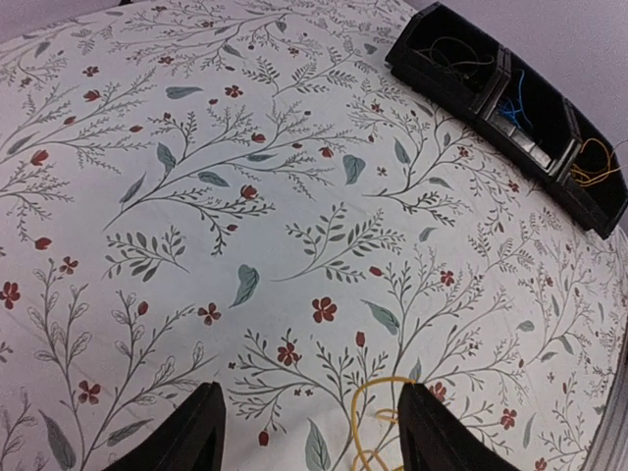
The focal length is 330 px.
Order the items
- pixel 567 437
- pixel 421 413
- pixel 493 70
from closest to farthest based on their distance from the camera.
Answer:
pixel 421 413 → pixel 567 437 → pixel 493 70

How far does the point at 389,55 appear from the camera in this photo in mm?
330

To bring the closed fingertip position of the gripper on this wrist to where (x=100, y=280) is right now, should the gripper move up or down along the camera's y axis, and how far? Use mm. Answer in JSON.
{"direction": "up", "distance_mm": 23}

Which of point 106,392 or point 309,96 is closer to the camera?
point 106,392

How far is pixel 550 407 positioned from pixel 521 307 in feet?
0.314

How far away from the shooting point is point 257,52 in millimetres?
313

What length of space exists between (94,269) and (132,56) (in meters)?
0.219

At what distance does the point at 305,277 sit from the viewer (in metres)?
0.207

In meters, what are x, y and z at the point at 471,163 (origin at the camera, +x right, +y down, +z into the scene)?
(0.171, -0.072, 0.325)

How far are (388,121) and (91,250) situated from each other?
279 mm

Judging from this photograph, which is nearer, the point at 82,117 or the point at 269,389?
the point at 269,389

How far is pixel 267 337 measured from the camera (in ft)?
0.598

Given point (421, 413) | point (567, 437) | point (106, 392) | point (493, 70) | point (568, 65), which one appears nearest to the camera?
point (421, 413)

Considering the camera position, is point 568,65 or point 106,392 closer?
point 106,392

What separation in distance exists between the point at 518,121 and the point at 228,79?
347 mm

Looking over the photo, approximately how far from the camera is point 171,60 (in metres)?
0.273

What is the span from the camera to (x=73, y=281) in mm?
161

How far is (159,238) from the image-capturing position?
0.626 feet

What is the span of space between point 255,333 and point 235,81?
221mm

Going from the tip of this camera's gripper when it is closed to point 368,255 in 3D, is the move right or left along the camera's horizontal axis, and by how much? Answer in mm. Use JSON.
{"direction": "right", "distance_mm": 39}

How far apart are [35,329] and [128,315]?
60mm

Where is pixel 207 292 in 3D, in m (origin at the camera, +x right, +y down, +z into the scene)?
(-0.059, 0.036, 0.184)

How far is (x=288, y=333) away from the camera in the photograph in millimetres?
187

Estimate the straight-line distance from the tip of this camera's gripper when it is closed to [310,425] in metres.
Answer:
0.089

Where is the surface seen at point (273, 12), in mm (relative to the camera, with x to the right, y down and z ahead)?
(-49, -286, 372)

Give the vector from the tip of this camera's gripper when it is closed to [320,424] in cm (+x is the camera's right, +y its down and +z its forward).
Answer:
(0.5, 5.6, 7.1)

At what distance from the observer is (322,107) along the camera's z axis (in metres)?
0.294
